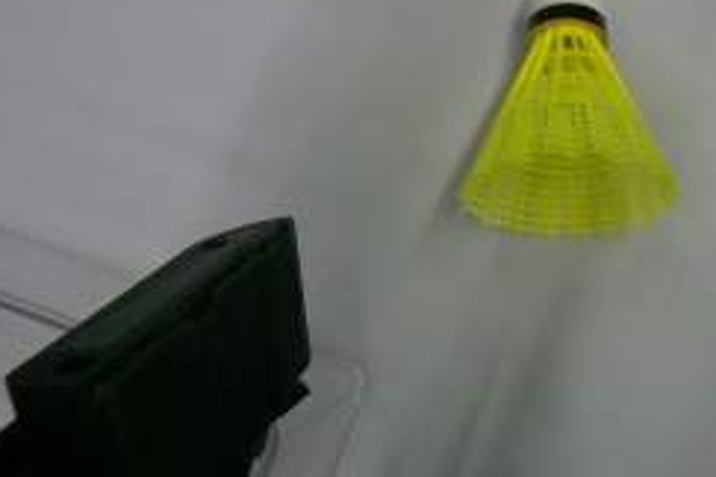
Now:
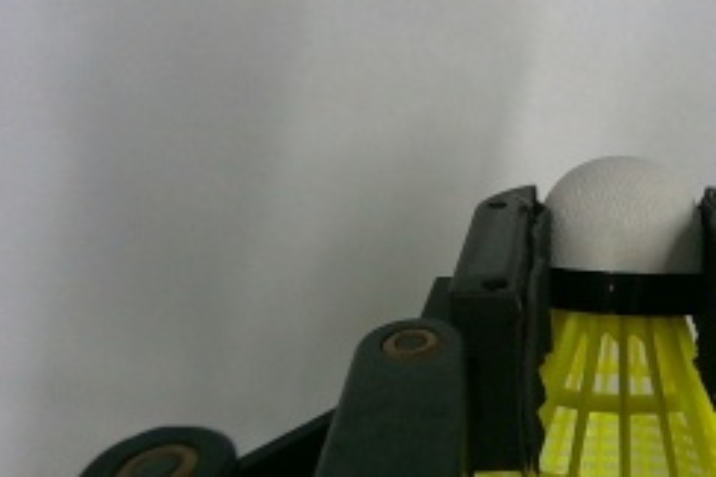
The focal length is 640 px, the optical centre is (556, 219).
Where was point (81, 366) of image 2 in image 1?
[202, 130]
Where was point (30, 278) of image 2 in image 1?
[191, 54]
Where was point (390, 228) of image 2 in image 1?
[462, 63]
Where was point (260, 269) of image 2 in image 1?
[354, 78]
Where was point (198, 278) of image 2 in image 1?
[307, 76]
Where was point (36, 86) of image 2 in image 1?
out of view
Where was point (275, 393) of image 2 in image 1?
[339, 185]
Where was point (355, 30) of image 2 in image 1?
out of view
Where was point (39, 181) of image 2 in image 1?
out of view
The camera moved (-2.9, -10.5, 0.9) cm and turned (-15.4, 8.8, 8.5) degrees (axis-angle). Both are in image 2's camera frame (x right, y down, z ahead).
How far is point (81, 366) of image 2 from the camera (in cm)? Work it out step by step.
Match in image 1: (202, 130)
Lens distortion: small
With the camera's turn undone = (202, 130) rotated by (15.4, -8.8, -8.5) degrees = (2, -4)
Shift in y = -4 - 366 = -370 px
Pixels from centre = -4 - 219 = -223 px
Depth = (focal length × move down - pixels from centre × move ahead) / shift = (640 × (-10.5) - (-223) × 0.9) / (-370) = (-6720 - (-200.7)) / (-370) = -6519.3 / (-370) = 17.6 cm
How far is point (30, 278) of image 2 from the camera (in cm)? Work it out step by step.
Match in image 1: (191, 54)
Lens distortion: small
With the camera's turn undone = (191, 54) rotated by (15.4, -8.8, -8.5) degrees = (-47, -101)
Shift in y = -101 - 278 = -379 px
Pixels from centre = -101 - 219 = -320 px
Depth = (focal length × move down - pixels from centre × move ahead) / shift = (640 × (-10.5) - (-320) × 0.9) / (-379) = (-6720 - (-288)) / (-379) = -6432 / (-379) = 17.0 cm
